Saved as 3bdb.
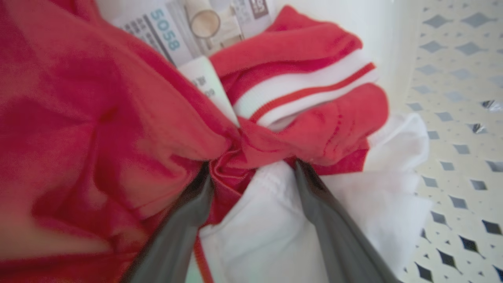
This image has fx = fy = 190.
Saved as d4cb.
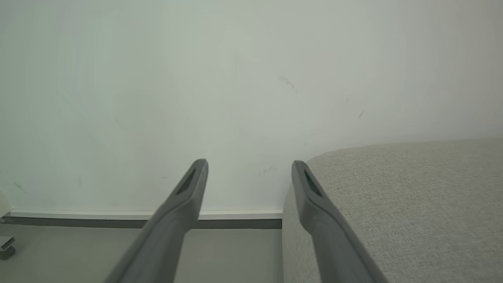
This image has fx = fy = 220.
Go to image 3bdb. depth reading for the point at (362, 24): 10 centimetres.
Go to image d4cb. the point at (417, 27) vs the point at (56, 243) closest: The point at (417, 27).
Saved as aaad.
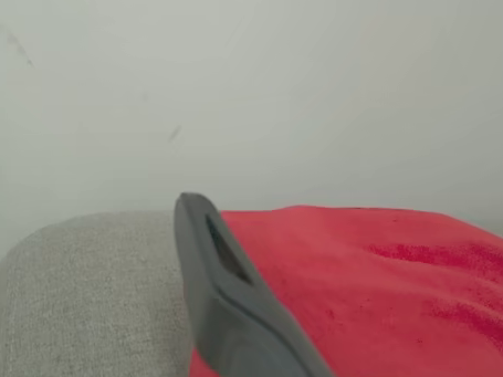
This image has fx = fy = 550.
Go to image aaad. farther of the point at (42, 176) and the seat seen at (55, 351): The point at (42, 176).
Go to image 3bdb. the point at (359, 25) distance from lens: 10 centimetres.
